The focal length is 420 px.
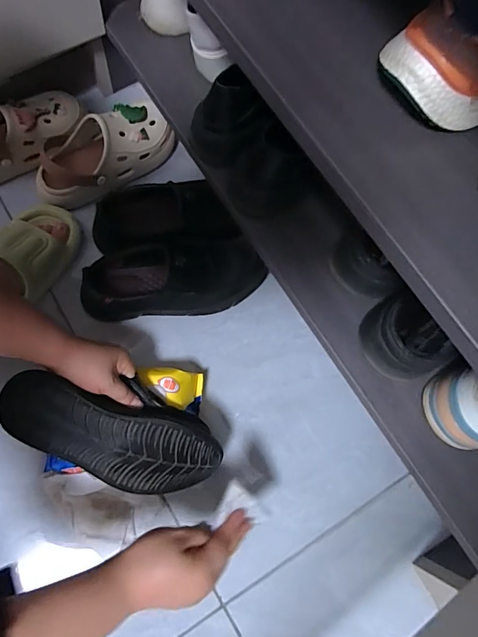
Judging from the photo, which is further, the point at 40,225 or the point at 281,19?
the point at 40,225

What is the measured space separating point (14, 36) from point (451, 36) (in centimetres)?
54.5

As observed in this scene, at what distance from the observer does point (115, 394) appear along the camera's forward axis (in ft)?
1.570

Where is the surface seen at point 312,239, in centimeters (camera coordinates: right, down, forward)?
(8.1, -9.2, 49.8)

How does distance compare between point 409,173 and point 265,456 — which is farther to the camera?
point 265,456

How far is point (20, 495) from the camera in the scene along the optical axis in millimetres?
541

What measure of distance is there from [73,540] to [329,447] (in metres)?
0.364

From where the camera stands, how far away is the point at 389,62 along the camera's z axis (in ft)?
0.997

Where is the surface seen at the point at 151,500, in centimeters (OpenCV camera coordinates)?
(-11.9, 24.0, 54.3)

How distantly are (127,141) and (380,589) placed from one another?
2.311 ft

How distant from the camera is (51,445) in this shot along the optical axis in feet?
1.431

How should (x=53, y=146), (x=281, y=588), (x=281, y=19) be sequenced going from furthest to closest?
(x=53, y=146), (x=281, y=588), (x=281, y=19)

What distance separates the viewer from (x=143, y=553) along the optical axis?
0.369 meters

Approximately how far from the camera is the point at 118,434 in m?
0.460

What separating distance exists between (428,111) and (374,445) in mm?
447

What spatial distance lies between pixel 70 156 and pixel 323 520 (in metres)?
0.642

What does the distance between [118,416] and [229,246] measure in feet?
0.911

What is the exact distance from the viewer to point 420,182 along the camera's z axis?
313mm

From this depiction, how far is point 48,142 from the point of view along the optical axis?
60.2 centimetres

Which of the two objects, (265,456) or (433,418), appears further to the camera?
(265,456)

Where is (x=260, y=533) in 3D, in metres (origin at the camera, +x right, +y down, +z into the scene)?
(0.024, 0.279, 0.555)

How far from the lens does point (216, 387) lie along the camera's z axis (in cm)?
59.9

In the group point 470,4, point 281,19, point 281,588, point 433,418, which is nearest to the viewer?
point 470,4
